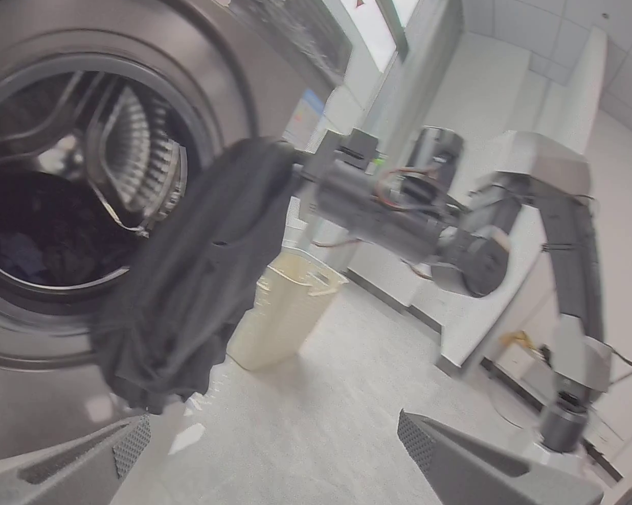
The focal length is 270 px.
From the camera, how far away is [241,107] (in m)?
0.303

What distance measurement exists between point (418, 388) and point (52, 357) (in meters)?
1.475

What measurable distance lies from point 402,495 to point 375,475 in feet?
0.354

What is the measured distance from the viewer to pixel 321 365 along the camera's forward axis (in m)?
1.030

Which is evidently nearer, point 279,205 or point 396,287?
point 279,205

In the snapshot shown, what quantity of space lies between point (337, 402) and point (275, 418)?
0.286 metres

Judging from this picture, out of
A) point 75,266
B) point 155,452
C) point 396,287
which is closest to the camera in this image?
point 75,266

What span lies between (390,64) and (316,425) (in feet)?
8.039

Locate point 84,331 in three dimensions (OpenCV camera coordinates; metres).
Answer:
(-0.297, 0.097, 0.252)

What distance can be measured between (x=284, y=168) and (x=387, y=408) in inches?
41.89

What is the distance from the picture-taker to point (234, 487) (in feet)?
1.325

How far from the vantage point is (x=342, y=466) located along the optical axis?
0.594m

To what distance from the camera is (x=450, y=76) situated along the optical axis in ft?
7.448

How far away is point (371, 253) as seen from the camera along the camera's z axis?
254.1cm

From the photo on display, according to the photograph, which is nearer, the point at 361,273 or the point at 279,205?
the point at 279,205

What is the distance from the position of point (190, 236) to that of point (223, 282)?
0.049 m

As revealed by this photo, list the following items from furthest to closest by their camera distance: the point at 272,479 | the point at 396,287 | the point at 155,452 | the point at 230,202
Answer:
the point at 396,287 > the point at 272,479 > the point at 155,452 > the point at 230,202

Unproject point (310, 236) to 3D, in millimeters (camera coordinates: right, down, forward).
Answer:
(-41, -132, 2142)

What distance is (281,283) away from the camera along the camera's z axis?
68.9 cm

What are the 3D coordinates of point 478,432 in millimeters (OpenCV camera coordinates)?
(897, 900, 1115)

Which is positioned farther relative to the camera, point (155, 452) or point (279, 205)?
point (155, 452)

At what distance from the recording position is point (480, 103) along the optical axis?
7.132 ft

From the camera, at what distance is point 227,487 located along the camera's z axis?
15.61 inches
